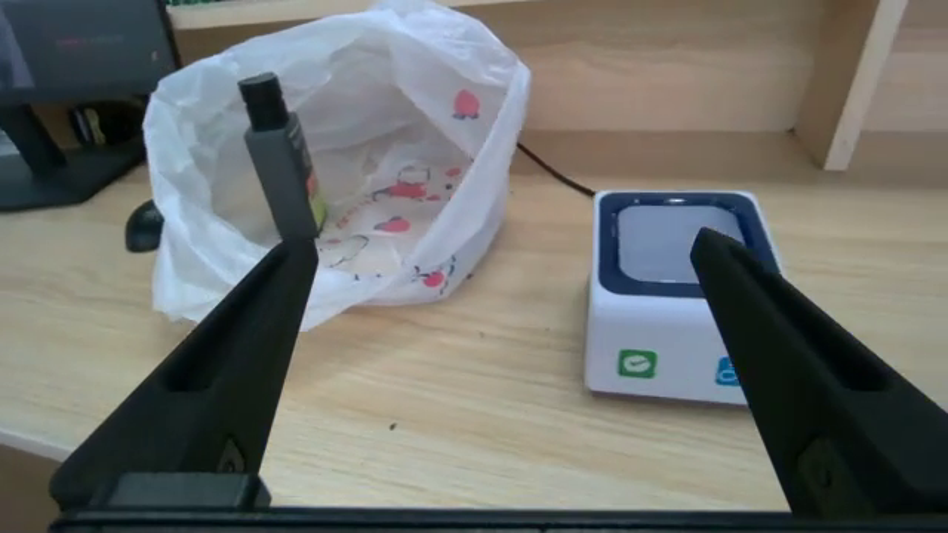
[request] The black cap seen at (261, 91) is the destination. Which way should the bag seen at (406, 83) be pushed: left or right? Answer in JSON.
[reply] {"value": "left"}
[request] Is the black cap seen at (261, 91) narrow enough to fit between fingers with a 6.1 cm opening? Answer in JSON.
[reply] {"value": true}
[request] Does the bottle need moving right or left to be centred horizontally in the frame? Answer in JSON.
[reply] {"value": "right"}
